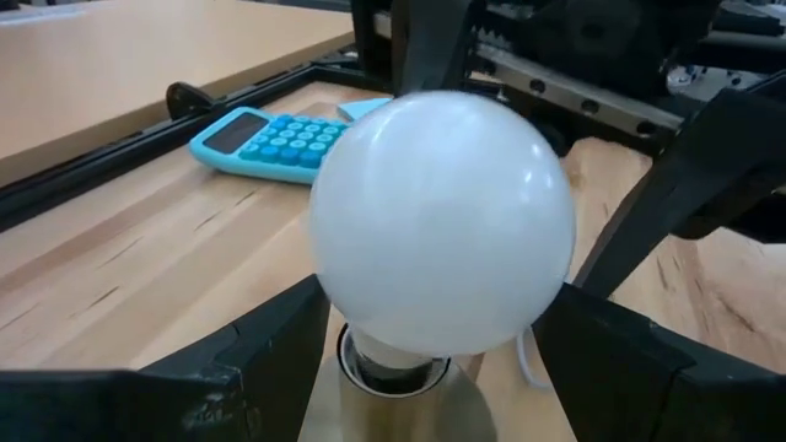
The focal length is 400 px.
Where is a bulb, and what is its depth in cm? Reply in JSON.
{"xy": [443, 219], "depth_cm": 7.1}
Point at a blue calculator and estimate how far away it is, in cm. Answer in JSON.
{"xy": [260, 145], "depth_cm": 37.7}
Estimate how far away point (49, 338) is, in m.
0.223
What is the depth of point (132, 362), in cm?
21.3
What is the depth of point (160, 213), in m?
0.327
